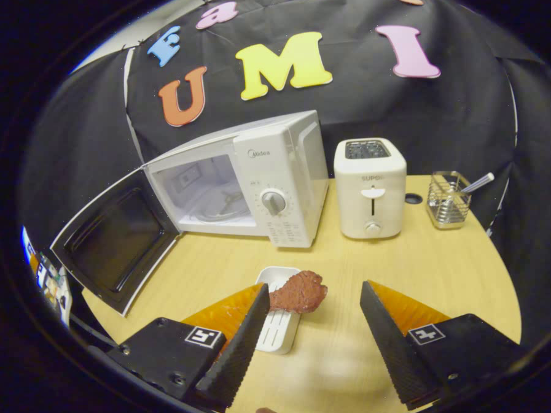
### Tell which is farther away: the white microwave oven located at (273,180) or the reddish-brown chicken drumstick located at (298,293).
The white microwave oven lies farther out.

